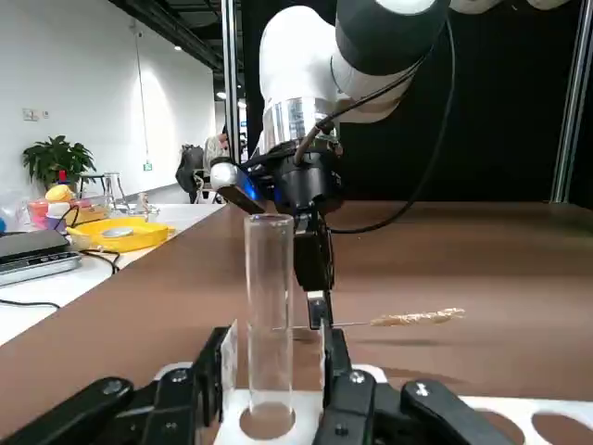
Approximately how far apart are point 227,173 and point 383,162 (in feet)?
3.472

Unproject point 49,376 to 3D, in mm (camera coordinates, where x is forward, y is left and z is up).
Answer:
(325, 226, -136)

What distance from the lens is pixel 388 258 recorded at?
65.8 cm

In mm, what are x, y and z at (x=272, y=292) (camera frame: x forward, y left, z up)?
(135, 9, -24)

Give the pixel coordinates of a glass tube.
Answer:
[270,311]

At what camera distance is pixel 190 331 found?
403mm

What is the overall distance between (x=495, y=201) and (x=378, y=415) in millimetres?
1386

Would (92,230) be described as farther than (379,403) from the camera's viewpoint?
Yes

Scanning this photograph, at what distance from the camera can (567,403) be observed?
15.1 centimetres

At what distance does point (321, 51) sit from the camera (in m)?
0.405

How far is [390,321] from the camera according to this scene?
413 millimetres

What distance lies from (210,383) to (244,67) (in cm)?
130.0

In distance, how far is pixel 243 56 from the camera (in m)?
1.249

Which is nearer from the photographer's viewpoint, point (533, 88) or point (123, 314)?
point (123, 314)

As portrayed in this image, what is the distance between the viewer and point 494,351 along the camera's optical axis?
360 millimetres

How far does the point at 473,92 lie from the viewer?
1.215 m

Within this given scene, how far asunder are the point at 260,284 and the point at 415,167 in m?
1.261

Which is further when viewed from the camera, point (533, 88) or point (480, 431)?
point (533, 88)
